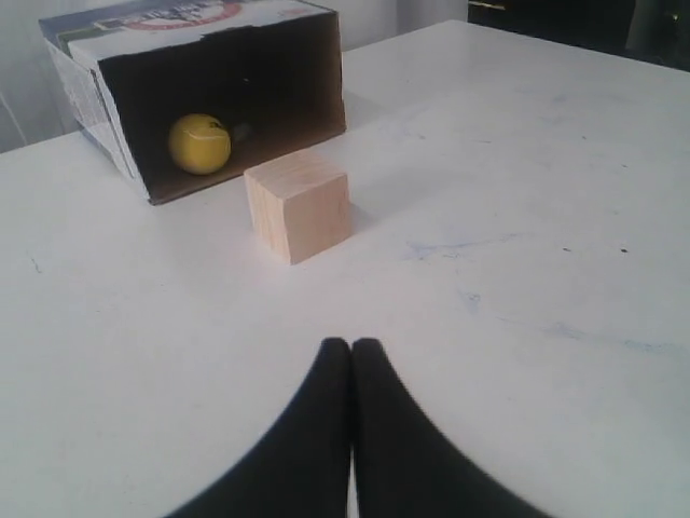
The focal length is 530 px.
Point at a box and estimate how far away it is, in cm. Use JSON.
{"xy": [142, 64], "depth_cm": 43.6}
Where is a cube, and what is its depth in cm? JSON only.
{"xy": [298, 193], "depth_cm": 38.6}
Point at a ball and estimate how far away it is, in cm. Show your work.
Location: (199, 146)
Opposite edges: (168, 144), (231, 144)
Size in pixels = 231 - 168 = 63 px
True size ~ 5.9 cm
Depth = focal length * true size / size in pixels = 530 * 5.9 / 63 = 49.6 cm
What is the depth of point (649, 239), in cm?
41.3
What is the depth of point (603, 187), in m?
0.481
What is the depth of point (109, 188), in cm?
52.9
